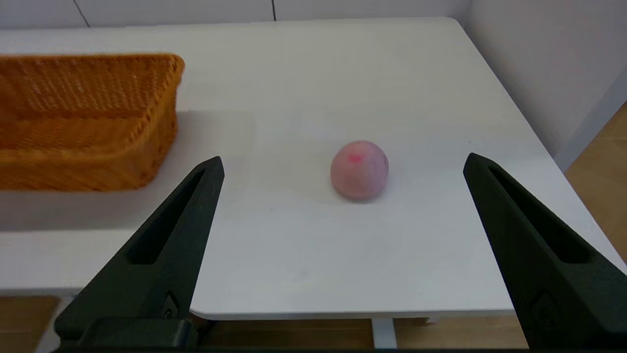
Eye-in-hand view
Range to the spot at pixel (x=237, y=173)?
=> 34.6 centimeters
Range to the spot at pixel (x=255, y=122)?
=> 40.5 centimeters
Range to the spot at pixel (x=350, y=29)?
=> 57.5 centimeters
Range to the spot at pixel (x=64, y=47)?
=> 56.6 centimeters
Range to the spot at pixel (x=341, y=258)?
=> 27.4 centimeters
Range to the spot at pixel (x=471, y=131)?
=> 37.9 centimeters
